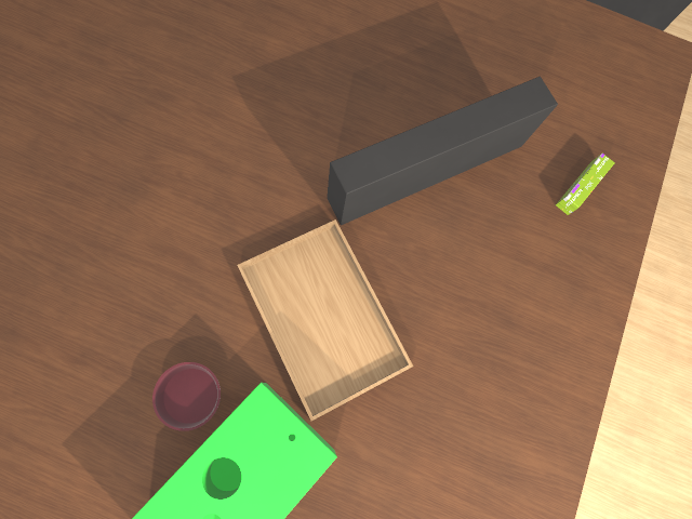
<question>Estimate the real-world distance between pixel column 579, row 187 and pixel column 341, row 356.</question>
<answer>0.343 m</answer>
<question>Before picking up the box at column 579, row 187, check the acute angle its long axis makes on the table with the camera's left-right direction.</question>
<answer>48 deg</answer>
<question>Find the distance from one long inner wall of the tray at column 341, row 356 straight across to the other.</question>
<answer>0.114 m</answer>
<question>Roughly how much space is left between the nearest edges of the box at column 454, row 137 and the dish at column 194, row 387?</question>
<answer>0.215 m</answer>
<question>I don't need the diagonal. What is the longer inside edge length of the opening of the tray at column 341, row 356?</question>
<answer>0.177 m</answer>
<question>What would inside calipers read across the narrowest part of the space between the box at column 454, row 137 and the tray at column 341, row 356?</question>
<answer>0.005 m</answer>
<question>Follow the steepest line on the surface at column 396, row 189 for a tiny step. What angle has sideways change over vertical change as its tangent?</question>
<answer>0 deg</answer>
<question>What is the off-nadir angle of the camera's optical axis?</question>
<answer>15 deg</answer>
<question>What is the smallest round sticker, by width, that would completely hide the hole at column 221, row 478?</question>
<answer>0.035 m</answer>
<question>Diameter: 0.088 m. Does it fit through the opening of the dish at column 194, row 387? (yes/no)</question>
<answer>no</answer>
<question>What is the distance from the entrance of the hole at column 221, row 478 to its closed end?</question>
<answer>0.038 m</answer>
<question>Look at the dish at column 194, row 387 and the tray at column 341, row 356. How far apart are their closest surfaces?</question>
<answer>0.067 m</answer>
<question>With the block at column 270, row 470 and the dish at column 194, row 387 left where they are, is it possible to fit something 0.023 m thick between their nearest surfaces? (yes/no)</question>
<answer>no</answer>
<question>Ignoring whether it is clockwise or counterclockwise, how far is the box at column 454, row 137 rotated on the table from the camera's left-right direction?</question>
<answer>26 deg</answer>
